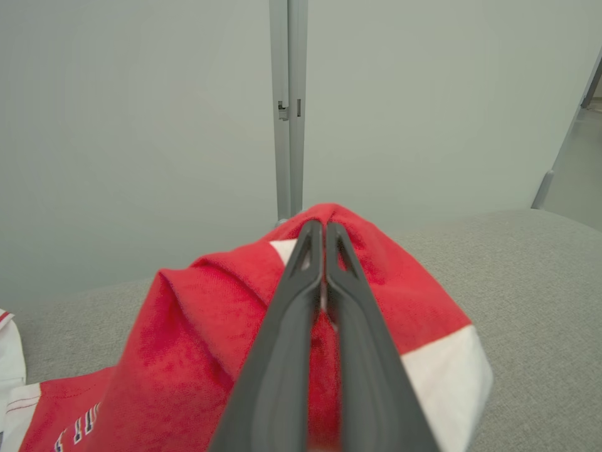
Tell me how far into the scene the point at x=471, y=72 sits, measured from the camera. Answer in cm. 67.3 centimeters
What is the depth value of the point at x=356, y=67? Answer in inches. 22.8 inches
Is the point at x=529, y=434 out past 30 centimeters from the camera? no
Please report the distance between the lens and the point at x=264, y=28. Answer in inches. 19.2 inches
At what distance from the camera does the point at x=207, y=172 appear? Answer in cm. 57.6 centimeters
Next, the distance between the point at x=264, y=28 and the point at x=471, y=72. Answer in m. 0.492 meters
